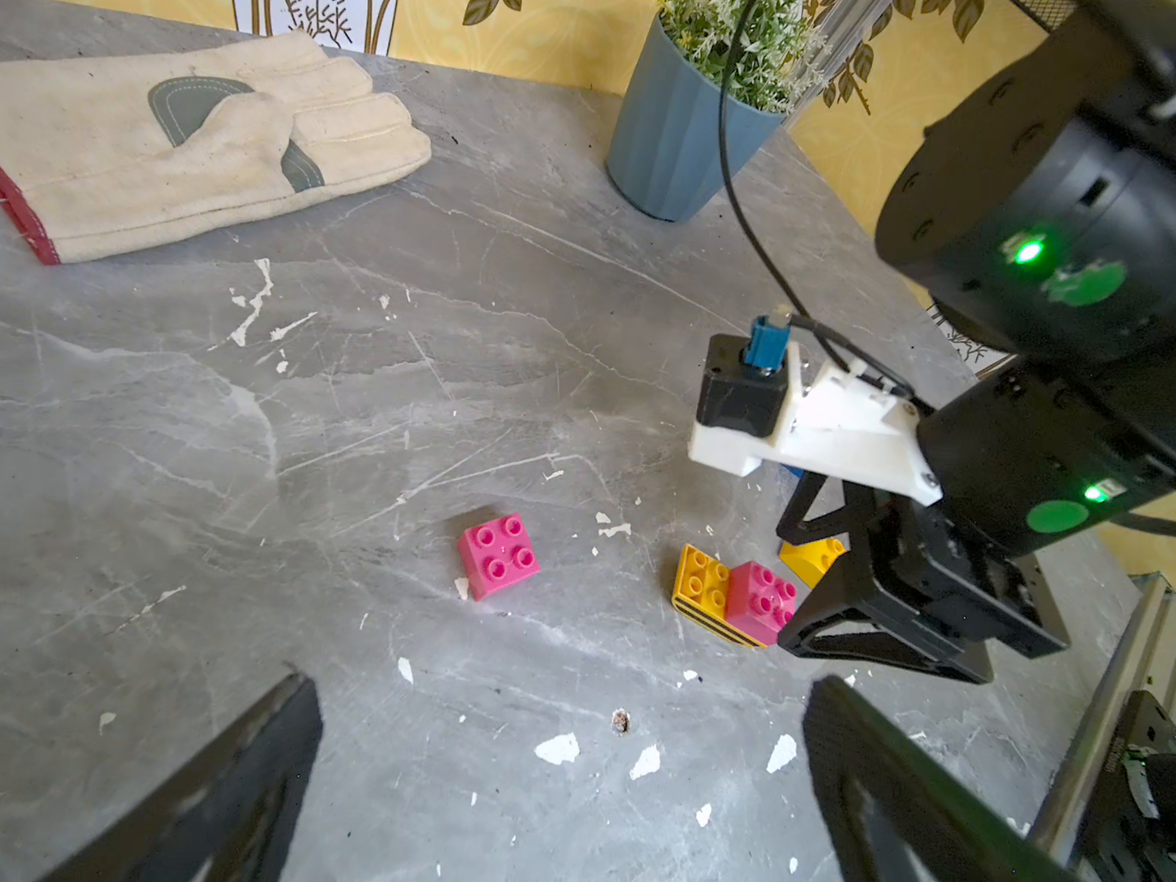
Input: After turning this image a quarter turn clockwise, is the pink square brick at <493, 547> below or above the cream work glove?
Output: Below.
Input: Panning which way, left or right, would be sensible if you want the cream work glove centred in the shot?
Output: Left.
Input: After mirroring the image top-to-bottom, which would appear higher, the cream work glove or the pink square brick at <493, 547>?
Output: The pink square brick.
